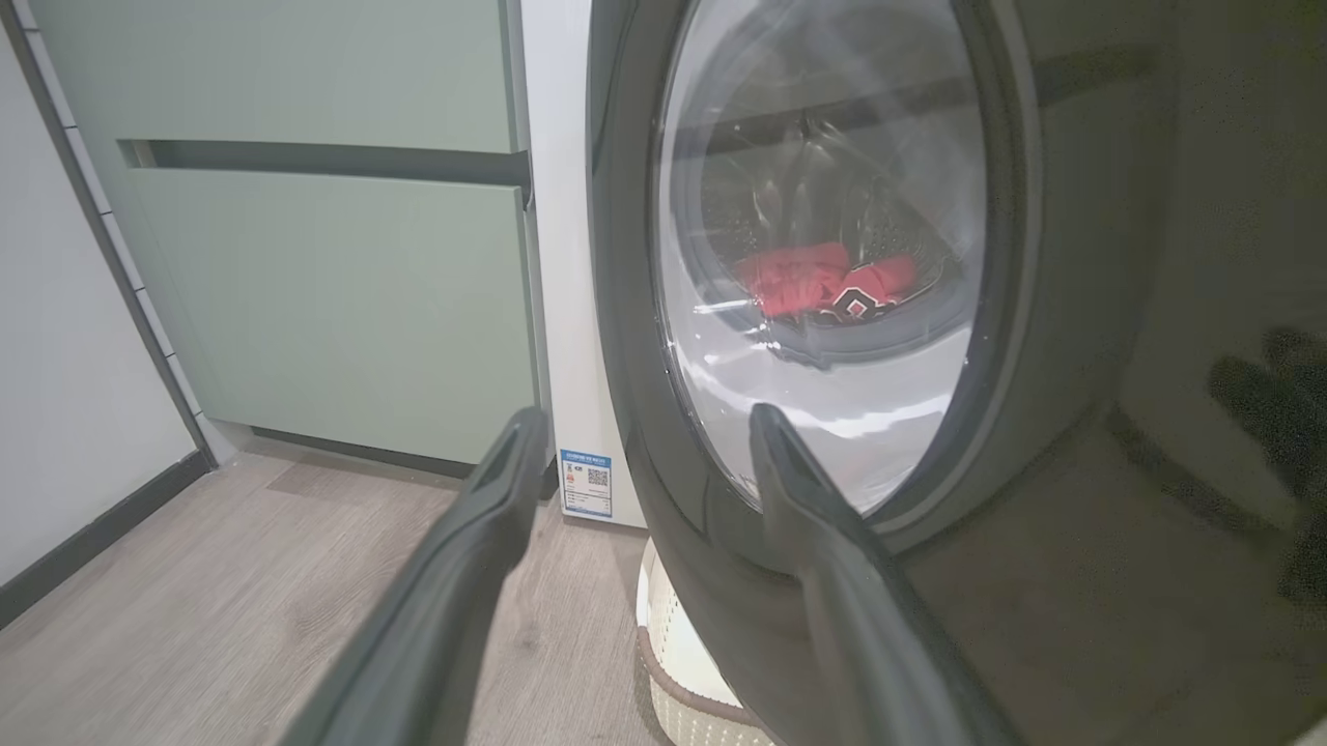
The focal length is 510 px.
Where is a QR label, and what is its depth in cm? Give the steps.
Location: (586, 484)
Opposite edges: (562, 485), (612, 484)
Size in the image = sqrt((612 - 562)^2 + (485 - 484)^2) = 50 px
Physical size ≈ 7.2 cm
Distance = focal length * physical size / size in the image = 510 * 7.2 / 50 = 73.4 cm
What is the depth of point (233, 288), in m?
0.657
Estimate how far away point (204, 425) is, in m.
0.824
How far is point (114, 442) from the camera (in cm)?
70.1
